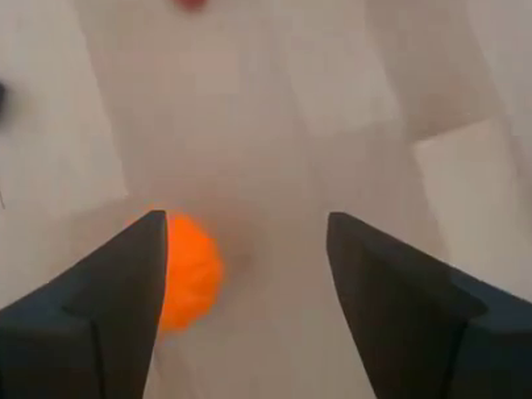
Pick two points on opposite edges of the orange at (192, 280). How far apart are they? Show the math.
Real size ≈ 4.5 cm
Edge pixels: (189, 325), (196, 221)
Apparent size = sqrt((196 - 189)^2 + (325 - 221)^2) = 104 px
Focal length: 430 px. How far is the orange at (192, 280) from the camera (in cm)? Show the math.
Distance = focal length * real size / apparent size = 430 * 4.5 / 104 = 18.6 cm
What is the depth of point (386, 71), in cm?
21.2
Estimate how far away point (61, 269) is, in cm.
22.0
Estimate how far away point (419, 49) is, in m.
0.211
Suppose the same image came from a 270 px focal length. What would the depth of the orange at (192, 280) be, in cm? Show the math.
Distance = focal length * real size / apparent size = 270 * 4.5 / 104 = 11.7 cm
